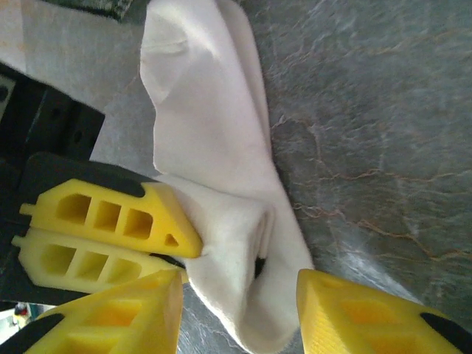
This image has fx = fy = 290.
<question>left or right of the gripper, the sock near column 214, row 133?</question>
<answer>left</answer>
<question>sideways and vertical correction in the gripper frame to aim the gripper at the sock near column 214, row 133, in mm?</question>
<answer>12 left, 29 up</answer>
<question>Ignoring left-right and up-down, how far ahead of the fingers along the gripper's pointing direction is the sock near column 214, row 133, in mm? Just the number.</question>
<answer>66</answer>
